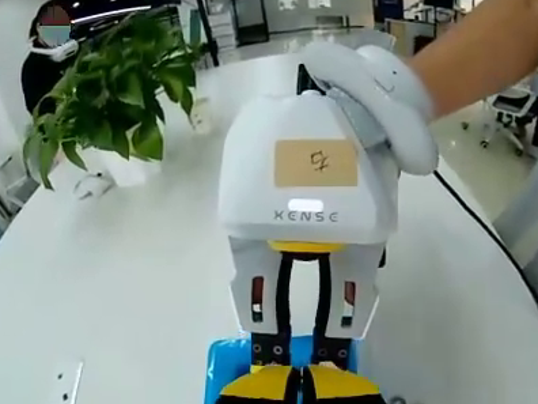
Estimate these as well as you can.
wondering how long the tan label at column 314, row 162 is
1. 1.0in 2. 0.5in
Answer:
1.
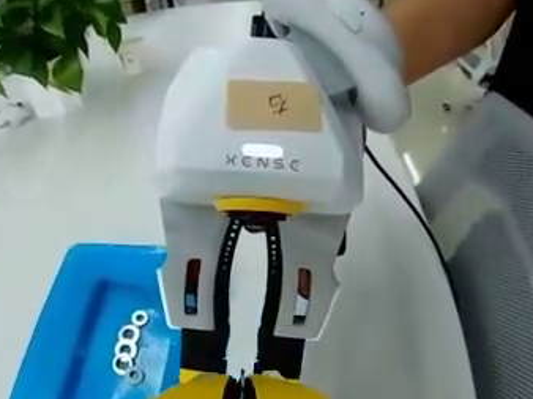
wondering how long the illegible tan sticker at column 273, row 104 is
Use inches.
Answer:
1.0in.
